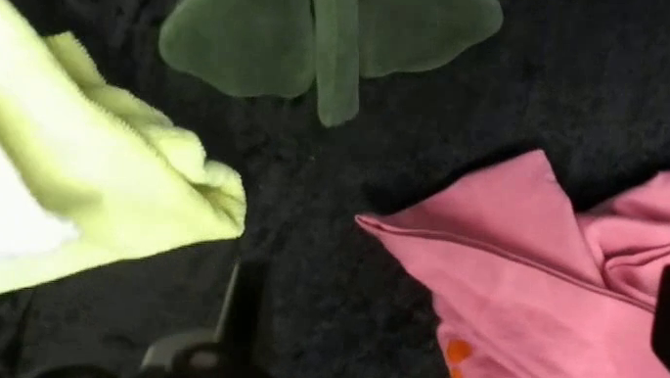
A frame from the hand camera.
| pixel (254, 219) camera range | 13.8 in |
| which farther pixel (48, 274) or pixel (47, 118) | pixel (48, 274) |
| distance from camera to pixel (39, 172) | 11.1 in |
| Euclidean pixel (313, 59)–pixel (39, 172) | 4.8 in |
